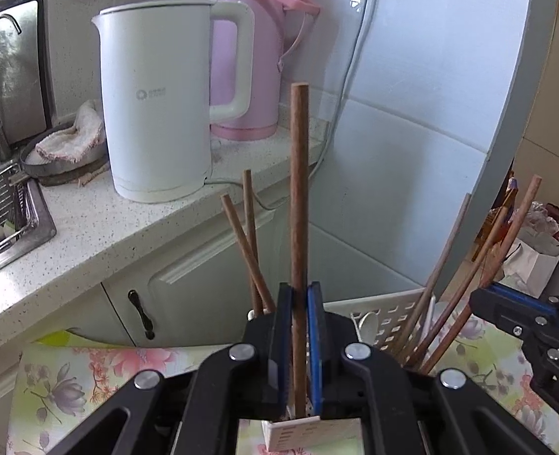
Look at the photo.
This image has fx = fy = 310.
How much distance separates the camera from the surface at [253, 145]?
=> 54.0 centimeters.
Q: distance between the surface at [341, 65] and the surface at [337, 399]?
=> 54.1 centimeters.
What's the z-distance of the surface at [159, 14] from the camera?
=> 24.8 centimeters.
